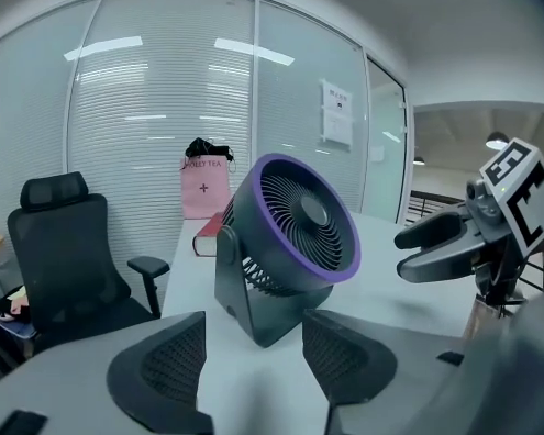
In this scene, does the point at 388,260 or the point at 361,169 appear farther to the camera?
the point at 361,169

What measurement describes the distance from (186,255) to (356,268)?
34.3 cm

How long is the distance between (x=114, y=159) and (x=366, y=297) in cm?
116.0

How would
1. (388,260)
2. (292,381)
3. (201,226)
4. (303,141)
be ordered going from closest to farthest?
(292,381), (388,260), (201,226), (303,141)

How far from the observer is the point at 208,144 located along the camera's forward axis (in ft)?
2.18

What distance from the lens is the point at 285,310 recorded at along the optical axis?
0.19 meters

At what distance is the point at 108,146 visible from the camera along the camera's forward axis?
618 millimetres

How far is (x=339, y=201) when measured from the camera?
0.725ft

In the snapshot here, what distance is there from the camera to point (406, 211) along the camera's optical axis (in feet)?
6.50

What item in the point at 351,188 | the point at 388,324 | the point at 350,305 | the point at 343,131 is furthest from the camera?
the point at 351,188

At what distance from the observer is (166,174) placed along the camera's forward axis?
79.7cm

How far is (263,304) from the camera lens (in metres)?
0.20

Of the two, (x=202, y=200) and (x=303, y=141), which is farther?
(x=303, y=141)

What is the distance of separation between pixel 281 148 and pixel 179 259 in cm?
96.3

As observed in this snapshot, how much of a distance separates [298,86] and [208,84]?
0.61 m

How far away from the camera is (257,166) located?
0.489 feet

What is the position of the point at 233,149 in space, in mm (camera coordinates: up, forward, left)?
(402, 933, 220)

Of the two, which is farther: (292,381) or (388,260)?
(388,260)

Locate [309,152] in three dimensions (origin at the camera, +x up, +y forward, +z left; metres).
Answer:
(0.470, 1.163, -0.271)

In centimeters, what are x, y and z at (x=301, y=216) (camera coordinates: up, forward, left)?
(0.1, 16.2, -2.9)

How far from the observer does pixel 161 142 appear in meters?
0.75

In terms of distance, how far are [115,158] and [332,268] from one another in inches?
42.63

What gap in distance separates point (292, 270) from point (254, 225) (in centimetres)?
4.5
